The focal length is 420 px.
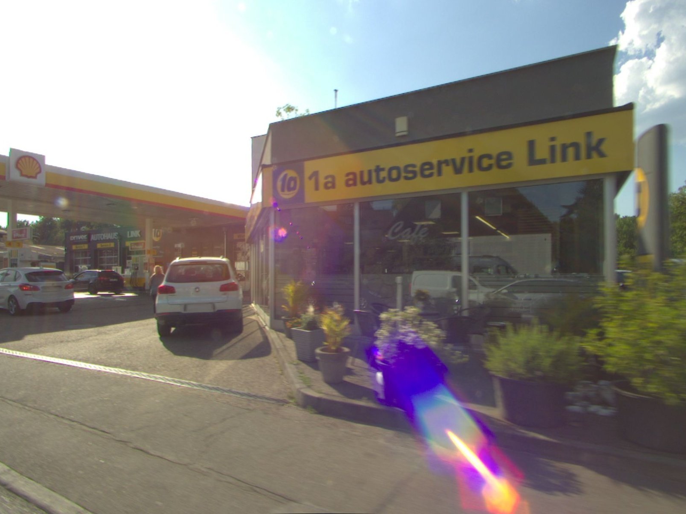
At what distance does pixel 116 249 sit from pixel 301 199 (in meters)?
41.4

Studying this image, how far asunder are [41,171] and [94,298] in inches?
248

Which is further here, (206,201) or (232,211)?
(232,211)

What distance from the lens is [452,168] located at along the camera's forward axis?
22.5 feet

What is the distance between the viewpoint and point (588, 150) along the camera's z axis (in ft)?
19.7

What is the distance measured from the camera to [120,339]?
844 cm

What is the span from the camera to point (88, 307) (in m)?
16.2

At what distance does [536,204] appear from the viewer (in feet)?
33.1

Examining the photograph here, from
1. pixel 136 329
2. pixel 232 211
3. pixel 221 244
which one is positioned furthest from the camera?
pixel 221 244

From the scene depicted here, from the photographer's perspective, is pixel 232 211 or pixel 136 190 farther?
pixel 232 211

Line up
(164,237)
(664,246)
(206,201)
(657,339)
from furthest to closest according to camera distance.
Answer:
1. (164,237)
2. (206,201)
3. (664,246)
4. (657,339)

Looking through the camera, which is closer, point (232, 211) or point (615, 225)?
point (615, 225)

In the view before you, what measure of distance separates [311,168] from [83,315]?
983 cm

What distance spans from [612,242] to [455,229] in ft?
30.1

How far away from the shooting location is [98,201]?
20779 mm

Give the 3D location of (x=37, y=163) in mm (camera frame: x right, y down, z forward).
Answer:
(-11804, -3463, 15735)

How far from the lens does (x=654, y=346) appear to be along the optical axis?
334 centimetres

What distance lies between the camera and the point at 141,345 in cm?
785

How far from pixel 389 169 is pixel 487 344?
3187 mm

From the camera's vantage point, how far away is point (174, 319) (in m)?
8.24

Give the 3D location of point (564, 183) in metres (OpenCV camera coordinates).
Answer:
(3.20, -1.02, 6.31)

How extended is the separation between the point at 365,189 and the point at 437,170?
1.30 meters

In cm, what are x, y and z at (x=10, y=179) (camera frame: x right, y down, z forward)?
(-1238, -279, 1512)
